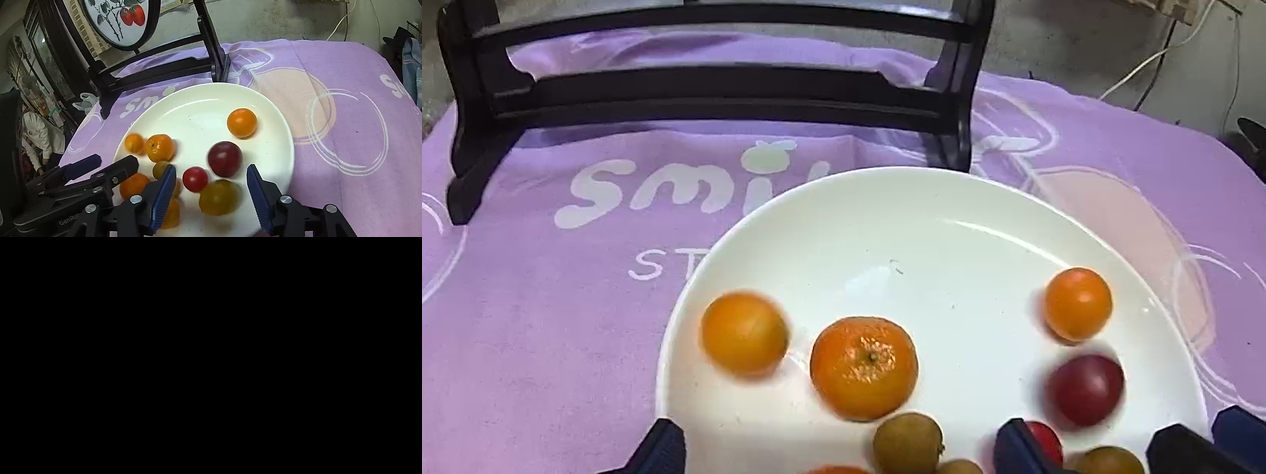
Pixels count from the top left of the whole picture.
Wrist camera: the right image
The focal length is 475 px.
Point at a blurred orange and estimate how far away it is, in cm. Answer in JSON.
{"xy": [744, 333], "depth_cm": 18.2}
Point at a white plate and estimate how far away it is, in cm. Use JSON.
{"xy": [924, 229], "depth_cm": 25.8}
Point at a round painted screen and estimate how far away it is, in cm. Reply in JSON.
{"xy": [723, 90], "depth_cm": 28.4}
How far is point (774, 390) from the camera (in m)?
0.201
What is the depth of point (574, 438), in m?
0.179
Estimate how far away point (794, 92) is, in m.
0.288
